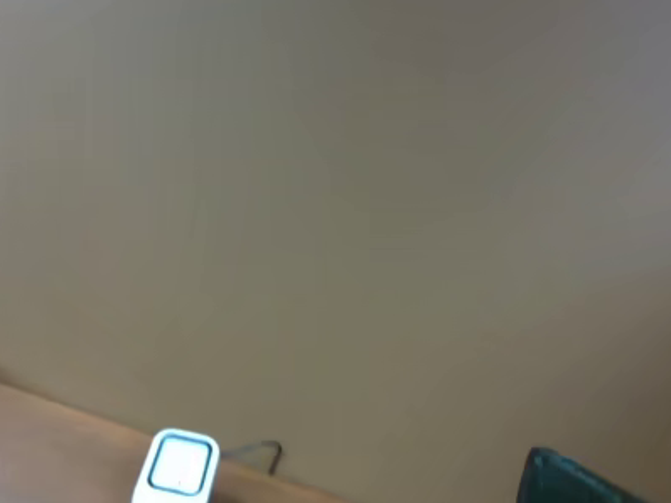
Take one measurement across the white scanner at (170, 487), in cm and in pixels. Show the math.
True span ≈ 9.1 cm
Opposite edges: (139, 480), (210, 497)
Apparent span = √((210 − 139)² + (497 − 480)²) = 73 px
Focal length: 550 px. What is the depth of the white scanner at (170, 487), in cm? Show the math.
Depth = focal length × true span ÷ apparent span = 550 × 9.1 ÷ 73 = 68.6 cm
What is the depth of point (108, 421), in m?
0.895
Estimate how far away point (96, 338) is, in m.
0.847
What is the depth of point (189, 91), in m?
0.673
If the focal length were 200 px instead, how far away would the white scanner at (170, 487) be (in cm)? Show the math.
Depth = focal length × true span ÷ apparent span = 200 × 9.1 ÷ 73 = 24.9 cm
